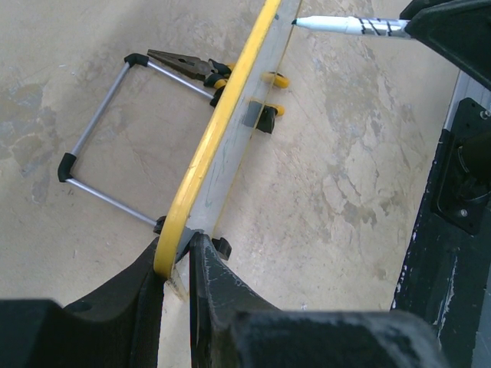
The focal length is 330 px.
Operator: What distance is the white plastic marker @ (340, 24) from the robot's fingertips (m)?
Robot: 0.15m
